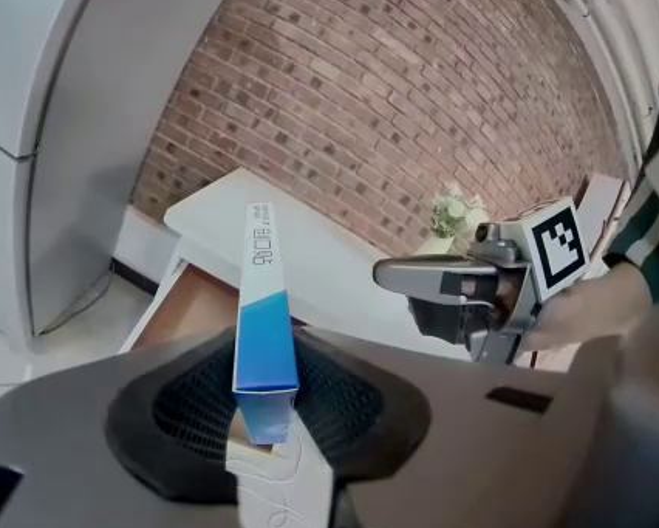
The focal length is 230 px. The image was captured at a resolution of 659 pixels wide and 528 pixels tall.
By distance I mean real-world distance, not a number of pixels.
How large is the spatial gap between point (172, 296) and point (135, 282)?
773 millimetres

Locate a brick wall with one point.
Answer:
[393,79]

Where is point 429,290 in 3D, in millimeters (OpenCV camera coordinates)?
(87, 24, 212)

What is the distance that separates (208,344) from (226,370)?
14 millimetres

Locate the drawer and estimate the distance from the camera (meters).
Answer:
(187, 310), 0.449 meters

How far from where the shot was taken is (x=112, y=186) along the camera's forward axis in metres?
0.52

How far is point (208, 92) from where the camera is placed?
0.61 meters

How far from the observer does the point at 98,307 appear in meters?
0.69

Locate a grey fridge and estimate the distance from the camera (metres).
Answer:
[68,96], 0.183 metres

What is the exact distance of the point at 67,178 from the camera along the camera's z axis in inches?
11.78

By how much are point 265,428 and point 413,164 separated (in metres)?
1.00

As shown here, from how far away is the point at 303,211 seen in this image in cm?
81.4

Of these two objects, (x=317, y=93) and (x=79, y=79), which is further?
(x=317, y=93)

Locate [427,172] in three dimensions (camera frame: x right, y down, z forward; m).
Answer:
(0.423, -0.360, 0.941)

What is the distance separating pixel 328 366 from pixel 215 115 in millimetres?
895

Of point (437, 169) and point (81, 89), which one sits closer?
point (81, 89)

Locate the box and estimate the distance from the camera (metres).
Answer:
[263, 298], 0.109 metres

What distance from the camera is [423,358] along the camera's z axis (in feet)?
0.27

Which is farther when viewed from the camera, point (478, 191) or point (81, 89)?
point (478, 191)

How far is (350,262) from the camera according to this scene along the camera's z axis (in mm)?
666

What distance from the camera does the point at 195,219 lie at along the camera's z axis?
0.32 meters
